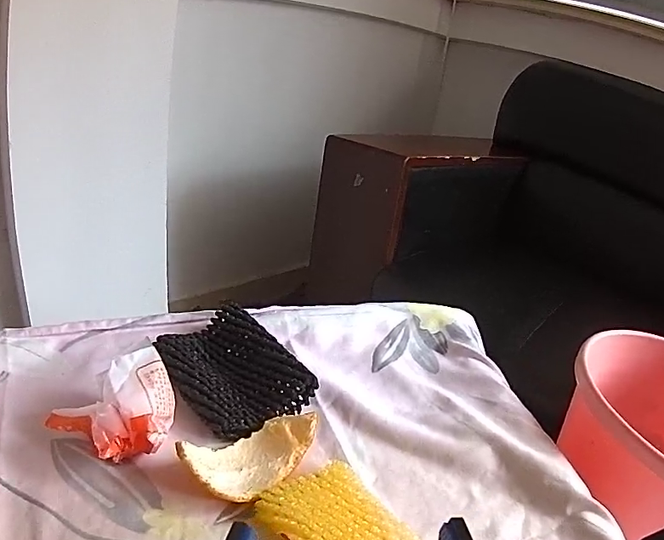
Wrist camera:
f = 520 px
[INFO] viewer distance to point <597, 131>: 109.1 cm
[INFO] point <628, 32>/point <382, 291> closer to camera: Point <382, 291>
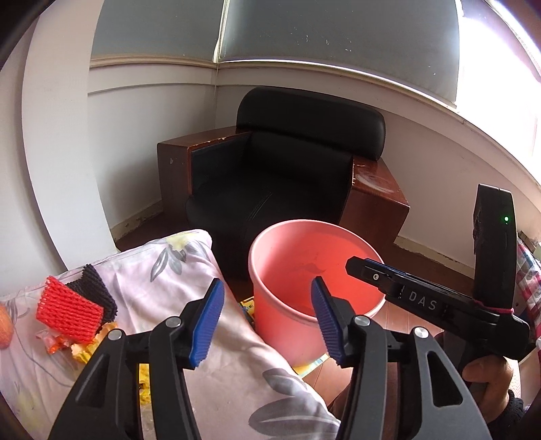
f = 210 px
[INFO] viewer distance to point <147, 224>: 110.7 cm
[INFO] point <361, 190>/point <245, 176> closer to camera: Point <361, 190>
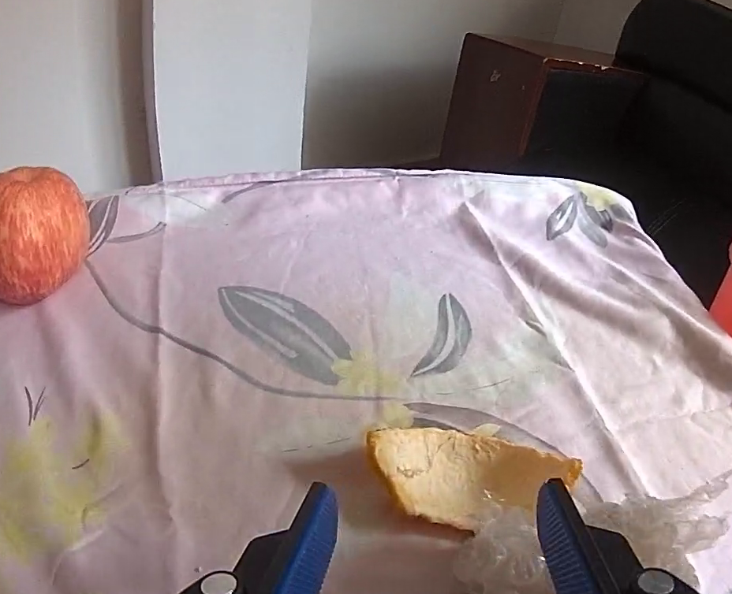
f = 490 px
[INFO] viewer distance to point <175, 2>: 59.3 cm
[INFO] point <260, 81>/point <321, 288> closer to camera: Point <321, 288>
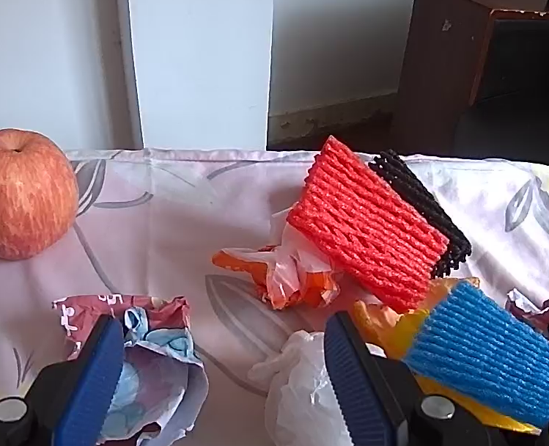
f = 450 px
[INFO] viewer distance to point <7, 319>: 22.2 cm
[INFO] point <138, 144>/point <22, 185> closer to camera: Point <22, 185>
